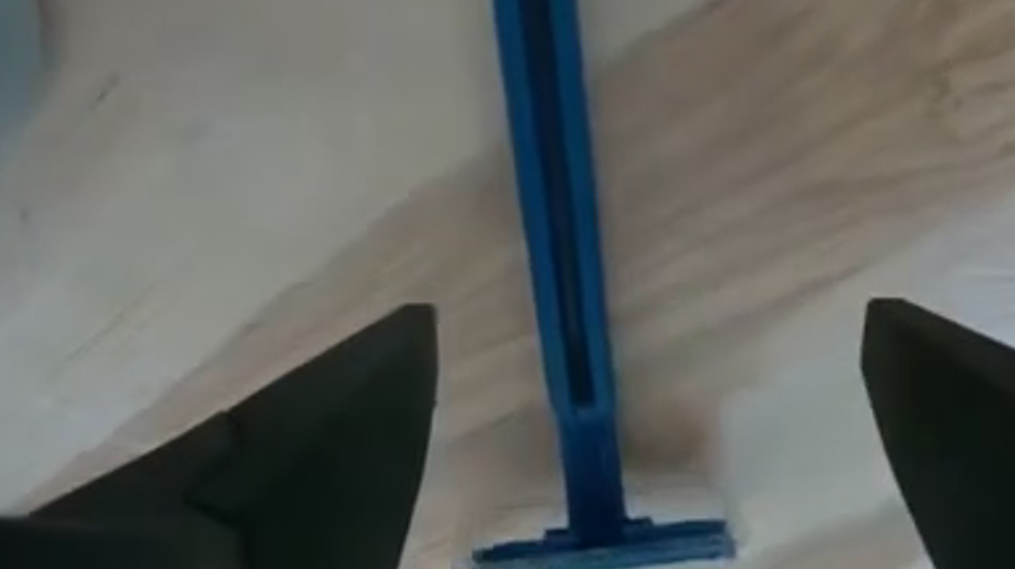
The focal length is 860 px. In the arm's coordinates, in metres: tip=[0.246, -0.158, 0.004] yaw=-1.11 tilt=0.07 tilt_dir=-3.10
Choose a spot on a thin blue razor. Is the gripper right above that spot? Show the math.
Thin blue razor: pixel (544, 143)
Spot straight below the gripper: (656, 259)
Error right in the picture ≈ -0.015 m
Error up in the picture ≈ 0.020 m
Picture right, in the arm's axes = (cos(yaw), sin(yaw)) = (cos(-1.11), sin(-1.11)) = (0.445, -0.896)
Picture up, in the arm's axes = (-sin(yaw), cos(yaw)) = (0.896, 0.445)
Move = error right * picture right + error up * picture up = -0.015 * (0.445, -0.896) + 0.020 * (0.896, 0.445) = (0.011, 0.022) m
Goal = tip + move = (0.246, -0.158) + (0.011, 0.022) = (0.257, -0.136) m
Length of the move = sqrt(0.011^2 + 0.022^2) = 0.025 m
Lined up (within 0.02 m)? 0.025 >= 0.02, so no
